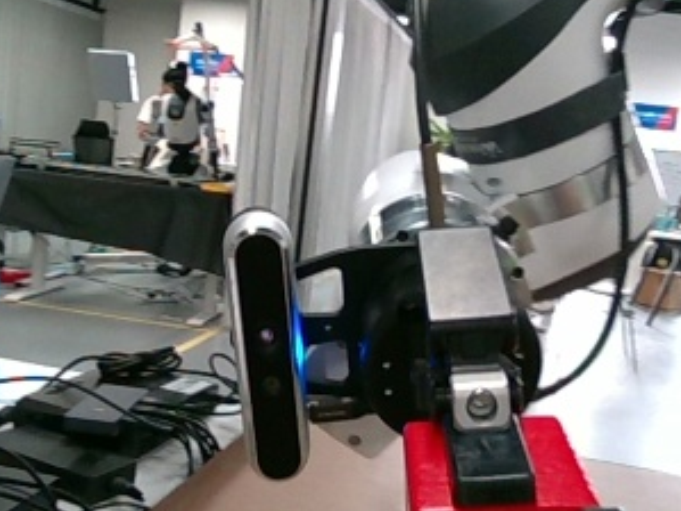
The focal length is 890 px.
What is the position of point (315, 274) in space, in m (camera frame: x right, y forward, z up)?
(-0.012, 0.437, -0.009)

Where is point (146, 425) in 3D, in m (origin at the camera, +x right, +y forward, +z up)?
(-0.263, 1.233, -0.230)

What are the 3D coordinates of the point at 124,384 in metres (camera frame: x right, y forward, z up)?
(-0.330, 1.383, -0.195)

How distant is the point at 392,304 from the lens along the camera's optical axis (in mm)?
412

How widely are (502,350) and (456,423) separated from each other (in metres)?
0.040

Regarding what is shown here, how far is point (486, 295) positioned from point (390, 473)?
3.106 feet

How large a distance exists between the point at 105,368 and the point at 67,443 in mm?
275

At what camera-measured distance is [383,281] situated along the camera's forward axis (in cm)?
42.2

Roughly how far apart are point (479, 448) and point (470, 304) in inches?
2.54

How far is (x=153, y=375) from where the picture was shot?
1.462 m

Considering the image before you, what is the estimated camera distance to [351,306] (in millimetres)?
431

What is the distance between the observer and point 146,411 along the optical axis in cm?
127.2

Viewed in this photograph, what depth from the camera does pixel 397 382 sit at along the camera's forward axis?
41.9 centimetres

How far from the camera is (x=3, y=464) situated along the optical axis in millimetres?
1083

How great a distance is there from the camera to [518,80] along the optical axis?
459 millimetres

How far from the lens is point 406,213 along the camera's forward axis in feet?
1.518
